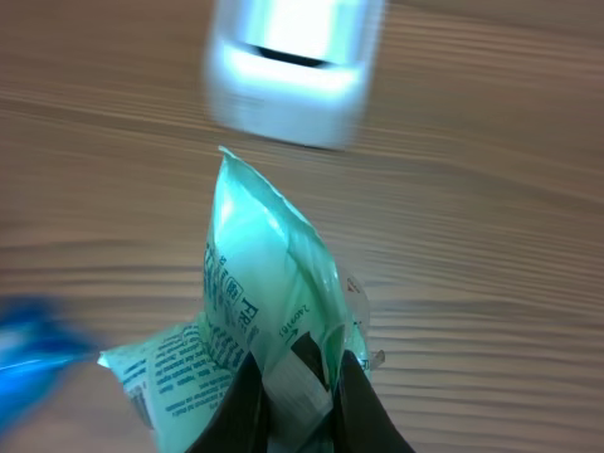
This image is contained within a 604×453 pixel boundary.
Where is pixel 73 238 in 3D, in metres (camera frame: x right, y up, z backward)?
(-0.157, -0.008, -0.279)

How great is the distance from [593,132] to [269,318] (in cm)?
36.2

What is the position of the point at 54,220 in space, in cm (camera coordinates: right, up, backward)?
(-17.2, 0.4, -28.2)

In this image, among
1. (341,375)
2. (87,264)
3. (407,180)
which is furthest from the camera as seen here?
(407,180)

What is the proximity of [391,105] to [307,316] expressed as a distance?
0.917 feet

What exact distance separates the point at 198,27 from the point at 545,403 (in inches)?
15.05

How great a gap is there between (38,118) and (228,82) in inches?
6.14

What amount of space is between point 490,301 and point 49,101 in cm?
35.8

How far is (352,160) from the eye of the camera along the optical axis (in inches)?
12.21

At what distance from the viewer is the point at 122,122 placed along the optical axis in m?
0.309

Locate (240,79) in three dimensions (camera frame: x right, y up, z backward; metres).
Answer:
(-0.040, 0.095, -0.265)

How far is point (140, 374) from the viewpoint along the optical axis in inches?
4.58

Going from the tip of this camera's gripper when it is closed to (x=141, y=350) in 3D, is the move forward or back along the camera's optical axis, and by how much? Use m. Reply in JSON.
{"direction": "forward", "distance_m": 0.028}

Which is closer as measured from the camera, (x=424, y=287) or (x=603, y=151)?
(x=424, y=287)

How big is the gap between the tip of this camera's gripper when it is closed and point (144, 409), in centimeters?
5.0

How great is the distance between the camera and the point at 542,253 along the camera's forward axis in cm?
29.6

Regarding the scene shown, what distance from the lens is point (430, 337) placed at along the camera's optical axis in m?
0.273

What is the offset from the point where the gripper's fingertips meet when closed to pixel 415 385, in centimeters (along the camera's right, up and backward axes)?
(7.4, -6.8, -16.8)

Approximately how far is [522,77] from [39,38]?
0.403 metres

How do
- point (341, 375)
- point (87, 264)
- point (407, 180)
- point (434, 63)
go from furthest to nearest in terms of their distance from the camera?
point (434, 63)
point (407, 180)
point (87, 264)
point (341, 375)

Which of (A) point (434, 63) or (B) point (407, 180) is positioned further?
(A) point (434, 63)

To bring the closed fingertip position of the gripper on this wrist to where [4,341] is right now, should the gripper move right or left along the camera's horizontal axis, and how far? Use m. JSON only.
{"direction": "left", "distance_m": 0.166}

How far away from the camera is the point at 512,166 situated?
12.47 inches

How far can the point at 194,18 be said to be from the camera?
34.3 cm

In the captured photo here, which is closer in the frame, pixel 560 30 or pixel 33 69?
pixel 33 69

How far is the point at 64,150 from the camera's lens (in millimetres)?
299

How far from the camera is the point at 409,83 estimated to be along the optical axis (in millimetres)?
335
